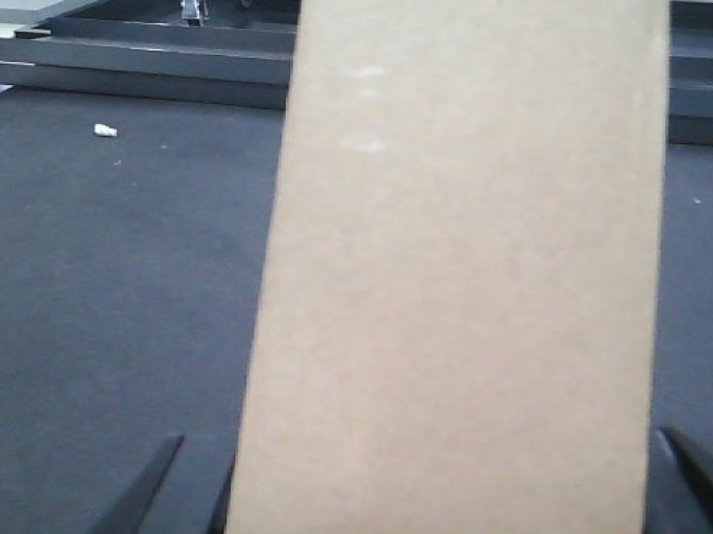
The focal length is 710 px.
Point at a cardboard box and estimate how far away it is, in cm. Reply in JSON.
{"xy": [455, 321], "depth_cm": 8.2}
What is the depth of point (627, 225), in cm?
8.3
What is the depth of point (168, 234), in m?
0.801
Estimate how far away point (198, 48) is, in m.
1.257
